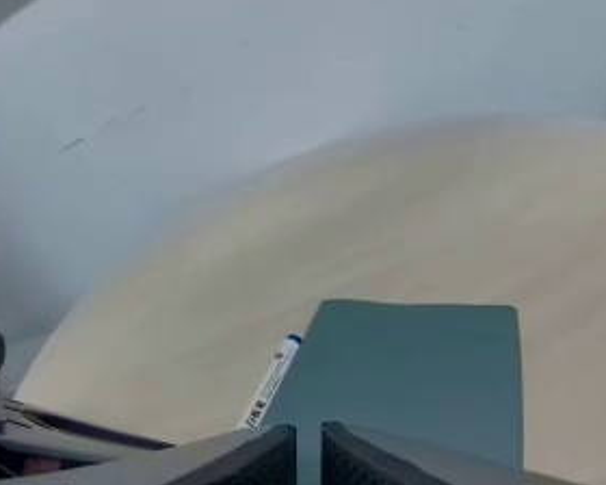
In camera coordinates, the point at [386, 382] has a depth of 0.202 m.
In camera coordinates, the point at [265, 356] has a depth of 0.265 m.
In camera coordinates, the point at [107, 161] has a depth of 0.712 m.
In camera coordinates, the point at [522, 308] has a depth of 0.214 m.
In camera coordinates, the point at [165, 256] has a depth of 0.531 m.
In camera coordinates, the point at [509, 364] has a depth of 0.179 m.
